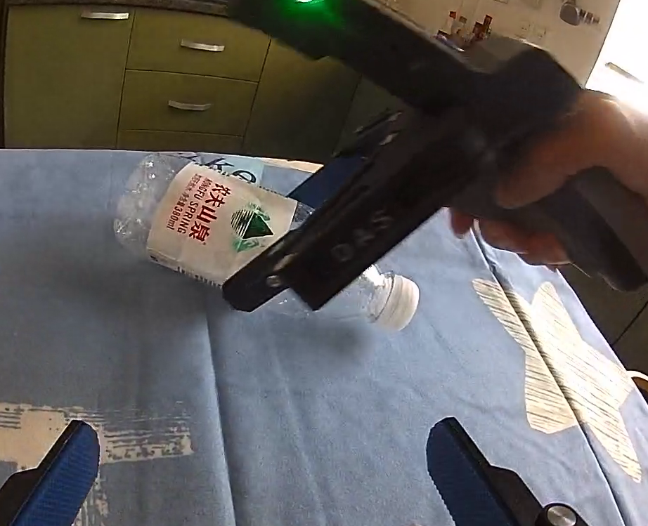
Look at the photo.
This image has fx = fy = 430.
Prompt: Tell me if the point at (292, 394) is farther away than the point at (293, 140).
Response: nope

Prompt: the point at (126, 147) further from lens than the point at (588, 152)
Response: yep

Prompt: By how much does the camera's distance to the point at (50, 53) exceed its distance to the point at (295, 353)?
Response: approx. 78.5cm

